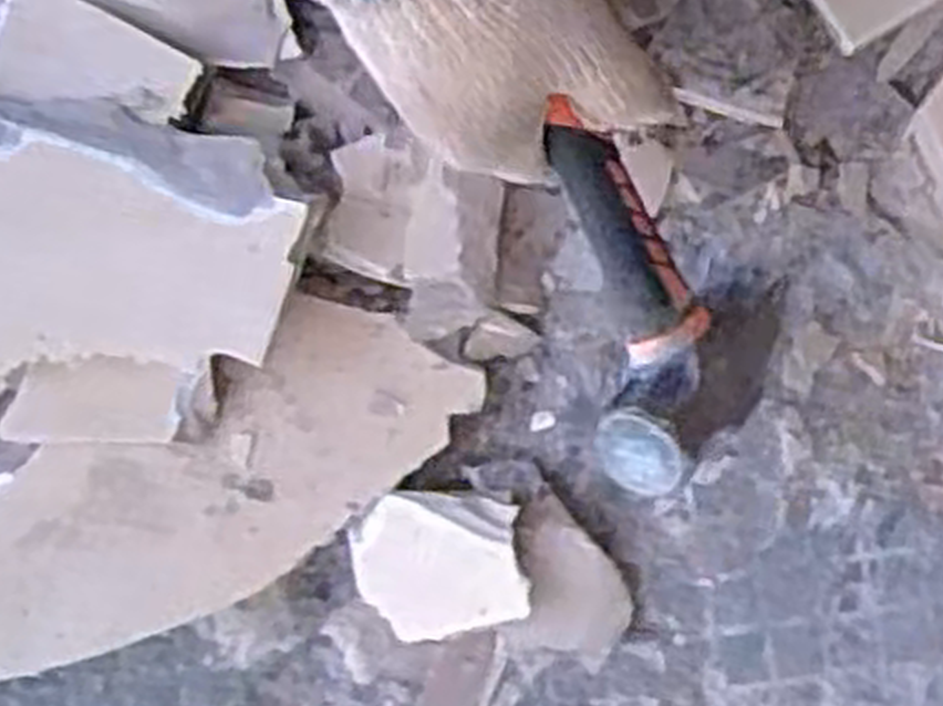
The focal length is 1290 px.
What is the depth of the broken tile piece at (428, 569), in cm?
53.0
